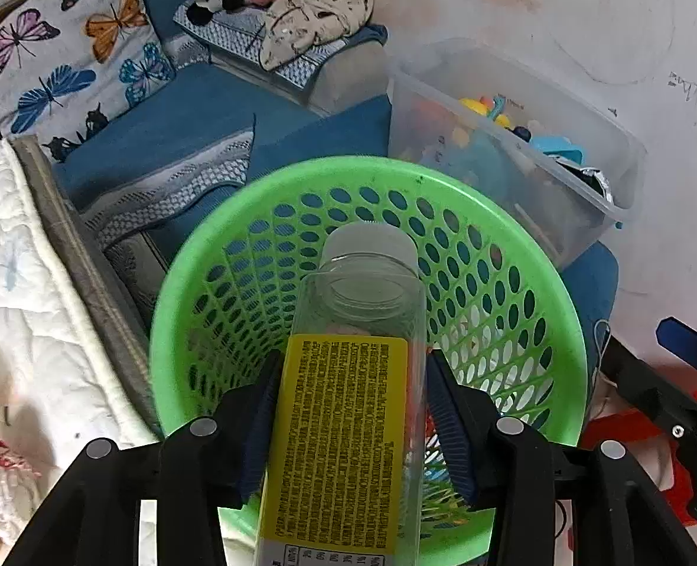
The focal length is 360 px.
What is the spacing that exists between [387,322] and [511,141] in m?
0.41

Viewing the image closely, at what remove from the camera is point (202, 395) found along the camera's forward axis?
0.19 metres

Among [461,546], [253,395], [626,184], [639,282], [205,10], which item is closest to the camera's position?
[253,395]

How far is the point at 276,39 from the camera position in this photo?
26.69 inches

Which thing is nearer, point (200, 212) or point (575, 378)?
point (575, 378)

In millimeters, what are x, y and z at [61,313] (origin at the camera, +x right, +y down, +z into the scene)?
(-185, 22, 180)

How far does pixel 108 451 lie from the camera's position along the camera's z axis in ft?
0.21

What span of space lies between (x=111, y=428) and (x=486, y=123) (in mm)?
499

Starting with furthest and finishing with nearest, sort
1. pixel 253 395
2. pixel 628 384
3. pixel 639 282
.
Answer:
pixel 639 282 > pixel 628 384 > pixel 253 395

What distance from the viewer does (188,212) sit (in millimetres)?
611

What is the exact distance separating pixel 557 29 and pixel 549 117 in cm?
19.2

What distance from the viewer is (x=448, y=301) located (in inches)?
13.08

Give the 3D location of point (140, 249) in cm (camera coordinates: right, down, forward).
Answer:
(-36.4, -5.5, 56.3)

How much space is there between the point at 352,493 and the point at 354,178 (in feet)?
0.74

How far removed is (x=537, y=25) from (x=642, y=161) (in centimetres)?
33.0

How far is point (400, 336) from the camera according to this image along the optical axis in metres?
0.11

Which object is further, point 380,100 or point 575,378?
point 380,100

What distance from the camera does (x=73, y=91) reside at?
64.1 cm

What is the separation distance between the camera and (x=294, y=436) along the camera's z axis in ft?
0.29

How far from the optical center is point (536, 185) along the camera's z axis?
452mm

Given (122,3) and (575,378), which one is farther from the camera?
(122,3)

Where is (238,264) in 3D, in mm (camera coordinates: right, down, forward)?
(-77, -12, 245)

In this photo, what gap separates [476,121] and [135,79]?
3.012 feet
